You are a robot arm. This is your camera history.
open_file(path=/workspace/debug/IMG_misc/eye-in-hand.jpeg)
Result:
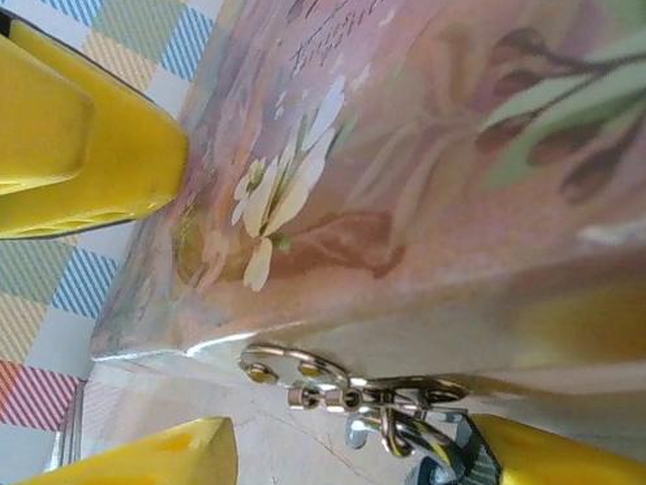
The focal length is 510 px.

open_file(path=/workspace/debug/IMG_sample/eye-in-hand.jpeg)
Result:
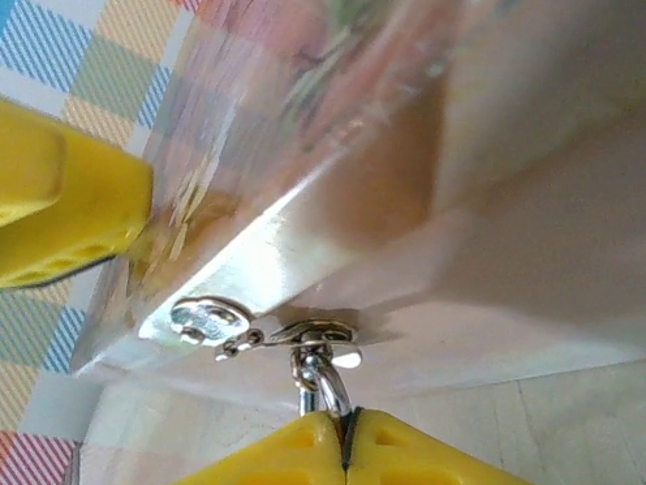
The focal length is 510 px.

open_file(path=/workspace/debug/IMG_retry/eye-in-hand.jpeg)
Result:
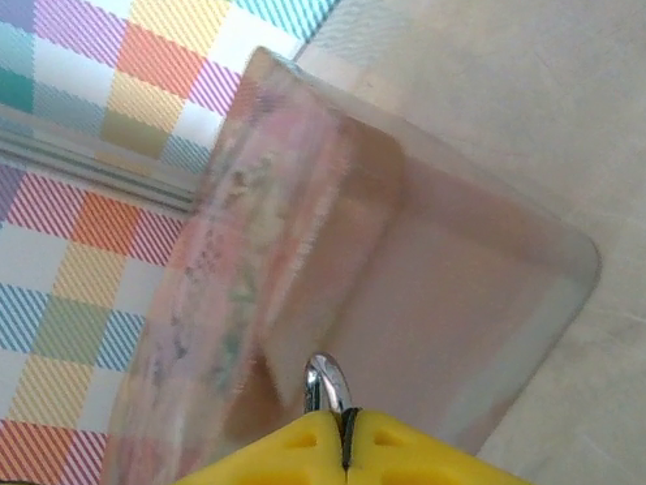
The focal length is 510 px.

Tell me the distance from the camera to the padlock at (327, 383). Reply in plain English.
Looking through the camera, the padlock at (327, 383) is about 4.0 inches away.

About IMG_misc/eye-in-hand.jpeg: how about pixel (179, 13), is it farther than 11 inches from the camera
yes

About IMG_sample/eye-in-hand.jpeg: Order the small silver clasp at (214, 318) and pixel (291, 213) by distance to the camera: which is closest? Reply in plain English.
Of the small silver clasp at (214, 318) and pixel (291, 213), nearest the camera position is pixel (291, 213).

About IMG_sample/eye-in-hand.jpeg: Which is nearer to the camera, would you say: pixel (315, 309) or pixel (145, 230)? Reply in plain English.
Checking pixel (315, 309) against pixel (145, 230), the one with less depth is pixel (315, 309).

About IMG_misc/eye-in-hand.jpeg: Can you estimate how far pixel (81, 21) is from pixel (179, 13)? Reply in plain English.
The distance separating pixel (179, 13) and pixel (81, 21) is roughly 4.7 inches.

